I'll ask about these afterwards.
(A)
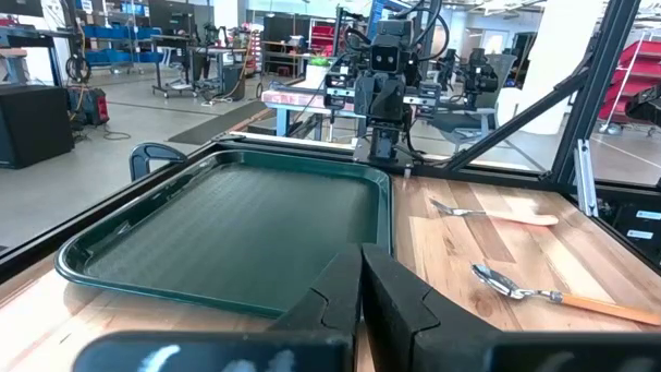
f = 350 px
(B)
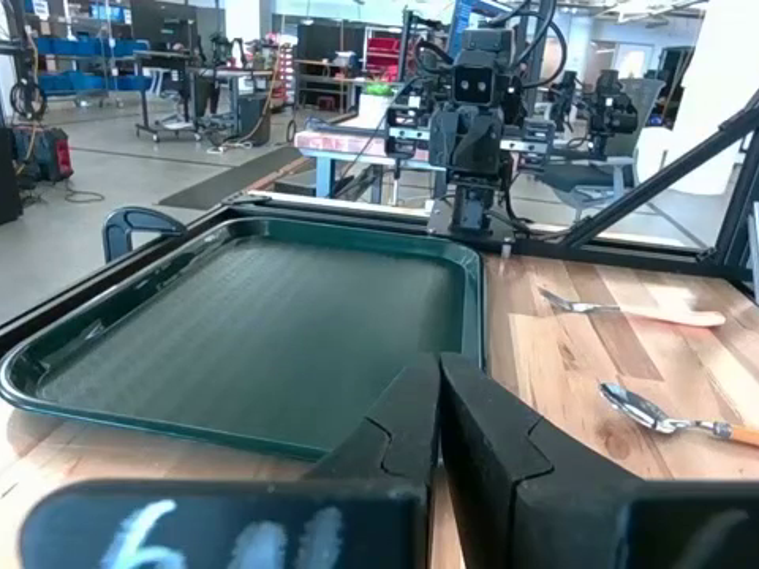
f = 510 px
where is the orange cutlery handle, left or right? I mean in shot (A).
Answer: Right.
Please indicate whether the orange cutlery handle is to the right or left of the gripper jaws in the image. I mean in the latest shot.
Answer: Right.
